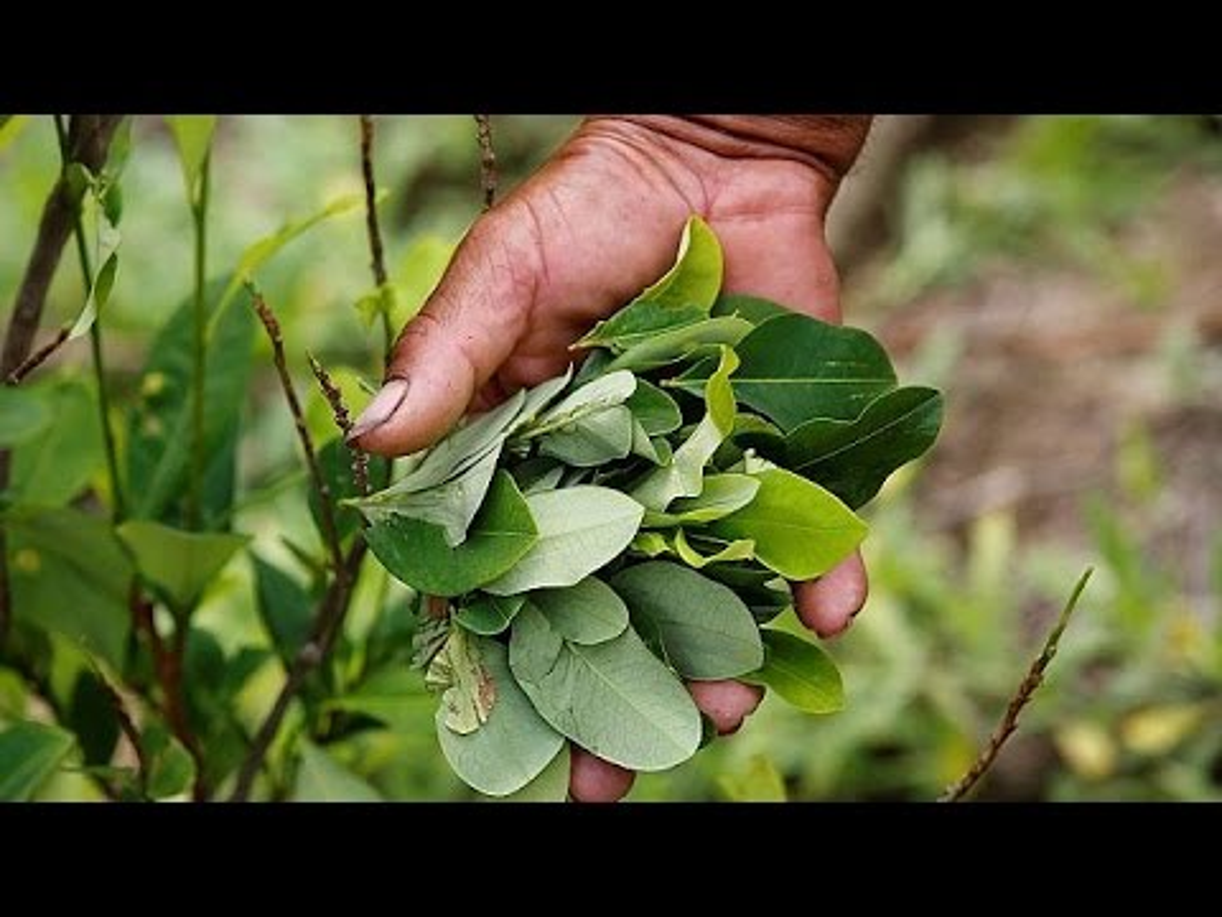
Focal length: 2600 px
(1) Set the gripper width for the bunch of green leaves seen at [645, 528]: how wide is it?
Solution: about 14.5 cm
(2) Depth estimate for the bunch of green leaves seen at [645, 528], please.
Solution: about 65.5 cm
